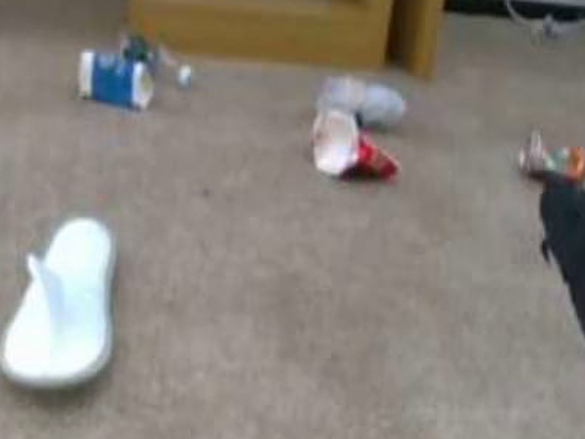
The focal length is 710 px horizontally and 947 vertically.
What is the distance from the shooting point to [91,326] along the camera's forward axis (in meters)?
0.673

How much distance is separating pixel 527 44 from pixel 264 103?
105.0 cm

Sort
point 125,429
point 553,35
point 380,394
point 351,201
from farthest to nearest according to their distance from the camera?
point 553,35 → point 351,201 → point 380,394 → point 125,429

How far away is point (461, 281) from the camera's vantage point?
0.938m

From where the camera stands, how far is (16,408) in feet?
1.988

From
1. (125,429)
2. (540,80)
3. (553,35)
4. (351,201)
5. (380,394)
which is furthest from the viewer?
(553,35)

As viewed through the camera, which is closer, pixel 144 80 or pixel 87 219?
pixel 87 219

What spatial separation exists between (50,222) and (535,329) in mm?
607

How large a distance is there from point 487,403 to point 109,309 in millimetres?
403

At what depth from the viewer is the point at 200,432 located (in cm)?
63.4

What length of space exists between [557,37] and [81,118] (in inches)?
62.61

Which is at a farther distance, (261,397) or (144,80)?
(144,80)

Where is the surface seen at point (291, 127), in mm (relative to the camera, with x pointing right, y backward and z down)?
(-10, -1269, -126)

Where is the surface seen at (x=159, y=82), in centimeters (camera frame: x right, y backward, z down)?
(-26.5, -133.0, -19.9)

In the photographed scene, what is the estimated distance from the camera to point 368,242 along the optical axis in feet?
3.206

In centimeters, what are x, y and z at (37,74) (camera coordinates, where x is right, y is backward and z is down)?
(-49.0, -127.1, -20.8)

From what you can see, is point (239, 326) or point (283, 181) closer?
point (239, 326)

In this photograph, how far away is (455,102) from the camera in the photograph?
1.552 meters

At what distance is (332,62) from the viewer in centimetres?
159.0

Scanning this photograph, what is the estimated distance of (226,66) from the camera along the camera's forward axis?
4.855ft

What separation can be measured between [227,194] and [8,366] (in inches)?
18.00

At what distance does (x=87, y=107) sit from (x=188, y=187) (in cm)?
29.1

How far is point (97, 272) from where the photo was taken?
75.2 centimetres
